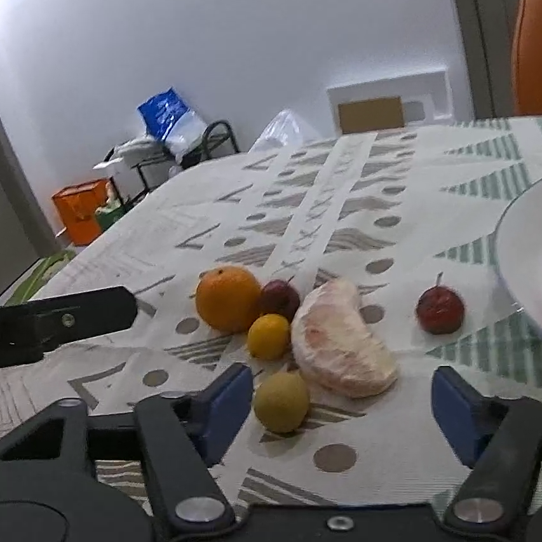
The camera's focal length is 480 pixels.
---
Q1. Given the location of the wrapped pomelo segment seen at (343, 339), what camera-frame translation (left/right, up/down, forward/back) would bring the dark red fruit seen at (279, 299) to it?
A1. right 3.6 centimeters / down 1.7 centimeters / back 3.5 centimeters

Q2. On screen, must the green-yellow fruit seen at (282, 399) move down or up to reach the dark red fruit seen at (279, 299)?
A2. up

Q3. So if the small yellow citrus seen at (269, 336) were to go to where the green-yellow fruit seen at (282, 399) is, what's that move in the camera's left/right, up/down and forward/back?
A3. right 1.2 centimeters / down 2.2 centimeters / back 4.3 centimeters

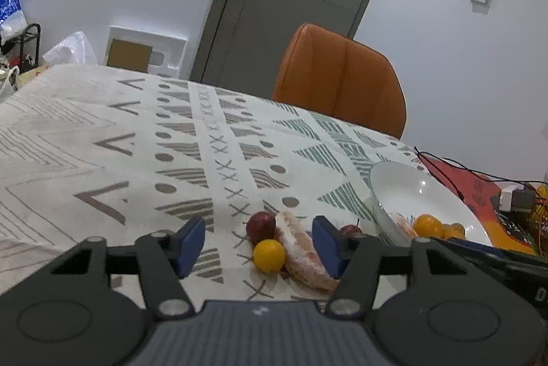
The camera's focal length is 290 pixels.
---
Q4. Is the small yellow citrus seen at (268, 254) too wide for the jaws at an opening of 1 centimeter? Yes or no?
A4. yes

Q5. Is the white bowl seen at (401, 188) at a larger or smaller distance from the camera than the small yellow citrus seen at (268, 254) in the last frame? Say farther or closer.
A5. farther

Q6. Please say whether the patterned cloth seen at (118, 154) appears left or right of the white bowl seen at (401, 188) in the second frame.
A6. left

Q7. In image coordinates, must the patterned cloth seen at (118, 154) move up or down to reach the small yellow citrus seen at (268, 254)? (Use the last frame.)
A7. down

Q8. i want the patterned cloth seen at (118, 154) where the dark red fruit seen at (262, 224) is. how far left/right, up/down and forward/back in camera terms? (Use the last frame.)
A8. right 13.4 centimeters / down 5.2 centimeters / back 3.1 centimeters

